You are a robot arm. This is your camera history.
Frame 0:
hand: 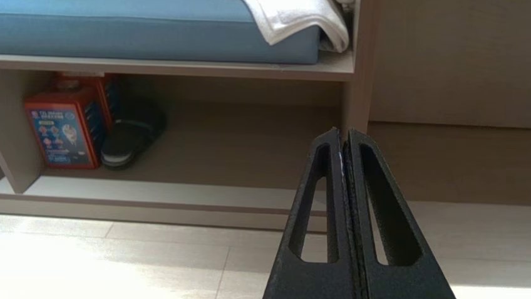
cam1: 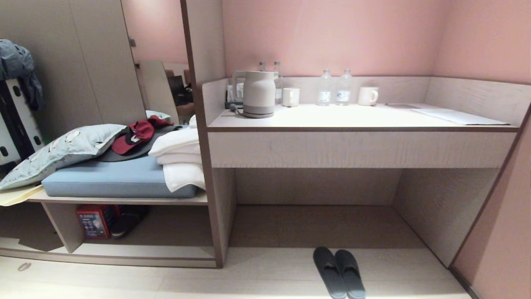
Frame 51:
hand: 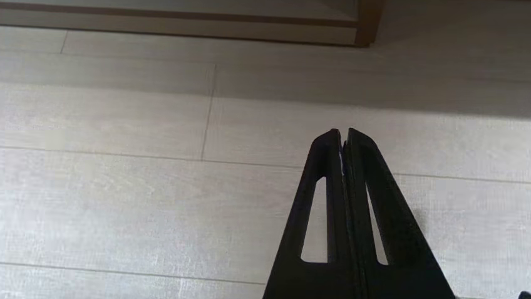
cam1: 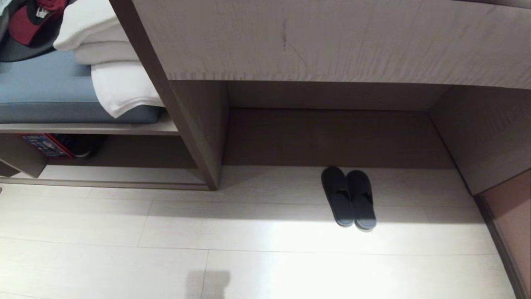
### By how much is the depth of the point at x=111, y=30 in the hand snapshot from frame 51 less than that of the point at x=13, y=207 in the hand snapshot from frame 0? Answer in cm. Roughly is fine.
26

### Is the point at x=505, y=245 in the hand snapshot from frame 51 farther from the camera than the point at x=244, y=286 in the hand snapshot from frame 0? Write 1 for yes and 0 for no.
0

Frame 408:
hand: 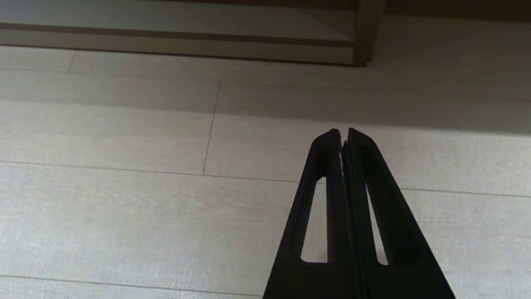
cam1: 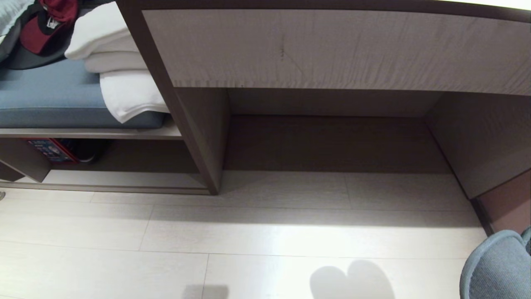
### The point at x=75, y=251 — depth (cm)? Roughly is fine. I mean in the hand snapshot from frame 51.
70

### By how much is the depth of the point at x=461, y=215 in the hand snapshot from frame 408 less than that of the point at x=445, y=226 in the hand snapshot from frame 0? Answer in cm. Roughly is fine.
32

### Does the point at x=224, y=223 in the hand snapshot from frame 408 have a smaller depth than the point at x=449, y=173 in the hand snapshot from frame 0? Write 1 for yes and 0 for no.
1

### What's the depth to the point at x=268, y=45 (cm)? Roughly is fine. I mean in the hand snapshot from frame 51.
80

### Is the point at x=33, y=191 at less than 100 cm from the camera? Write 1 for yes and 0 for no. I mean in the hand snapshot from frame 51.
1

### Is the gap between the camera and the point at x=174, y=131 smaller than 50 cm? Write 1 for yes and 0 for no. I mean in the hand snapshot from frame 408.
0

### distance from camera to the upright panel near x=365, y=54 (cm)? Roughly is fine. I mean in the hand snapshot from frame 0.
73

